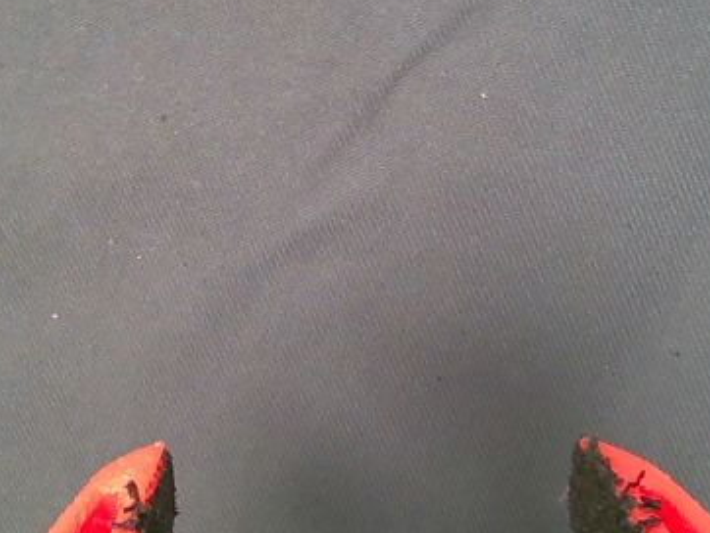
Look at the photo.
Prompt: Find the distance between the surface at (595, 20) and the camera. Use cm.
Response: Along the camera's viewing axis, the surface at (595, 20) is 15.7 centimetres out.

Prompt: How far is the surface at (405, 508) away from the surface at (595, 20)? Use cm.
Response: Straight-line distance, the surface at (405, 508) to the surface at (595, 20): 10.9 centimetres.

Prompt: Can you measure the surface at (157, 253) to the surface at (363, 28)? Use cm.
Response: Measured in 3D, the distance from the surface at (157, 253) to the surface at (363, 28) is 6.3 centimetres.

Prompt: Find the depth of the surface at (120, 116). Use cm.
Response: Along the camera's viewing axis, the surface at (120, 116) is 15.7 centimetres out.

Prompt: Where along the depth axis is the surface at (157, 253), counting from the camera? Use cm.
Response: The z-distance from the camera to the surface at (157, 253) is 15.9 centimetres.

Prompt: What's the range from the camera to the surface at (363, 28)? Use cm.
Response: The camera's distance to the surface at (363, 28) comes out to 15.6 centimetres.

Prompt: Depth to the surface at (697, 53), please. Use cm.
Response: The surface at (697, 53) sits 15.8 centimetres from the camera.

